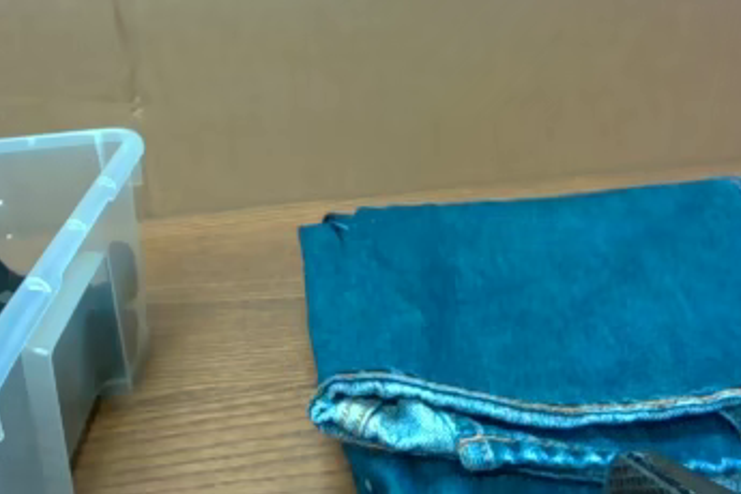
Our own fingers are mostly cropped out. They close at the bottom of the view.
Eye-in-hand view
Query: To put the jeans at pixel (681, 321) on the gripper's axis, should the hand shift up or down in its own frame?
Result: down
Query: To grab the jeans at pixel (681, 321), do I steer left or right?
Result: right
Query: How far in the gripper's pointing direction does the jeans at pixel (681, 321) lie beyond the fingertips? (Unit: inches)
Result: 8.4 in
